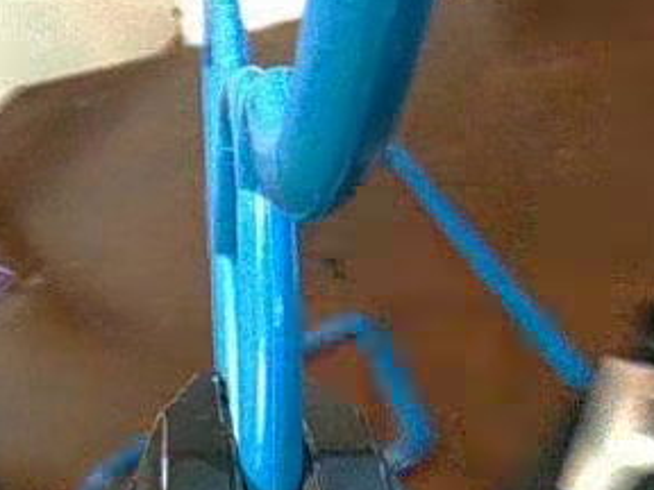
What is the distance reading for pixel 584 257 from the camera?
11.76 inches

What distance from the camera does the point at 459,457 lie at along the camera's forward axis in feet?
0.837

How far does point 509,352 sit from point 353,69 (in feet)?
0.772

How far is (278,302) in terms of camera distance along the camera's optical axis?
7.9 centimetres

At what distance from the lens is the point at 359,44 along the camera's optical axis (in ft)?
0.171

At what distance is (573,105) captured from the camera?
14.63 inches

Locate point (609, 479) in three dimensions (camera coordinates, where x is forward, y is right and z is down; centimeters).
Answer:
(20.3, 5.8, 4.9)

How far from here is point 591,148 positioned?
1.126ft

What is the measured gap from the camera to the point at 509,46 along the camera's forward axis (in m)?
0.435

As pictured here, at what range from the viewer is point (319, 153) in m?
0.058

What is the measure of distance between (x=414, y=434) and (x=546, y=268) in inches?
2.85

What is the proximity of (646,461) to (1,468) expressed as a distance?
247 millimetres

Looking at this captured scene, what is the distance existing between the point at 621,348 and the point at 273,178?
218mm

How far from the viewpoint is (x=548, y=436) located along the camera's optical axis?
24.8 centimetres

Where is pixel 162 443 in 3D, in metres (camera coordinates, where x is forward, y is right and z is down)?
(0.082, -0.015, 0.018)

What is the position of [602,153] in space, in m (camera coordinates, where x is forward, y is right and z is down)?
(0.338, 0.093, -0.031)
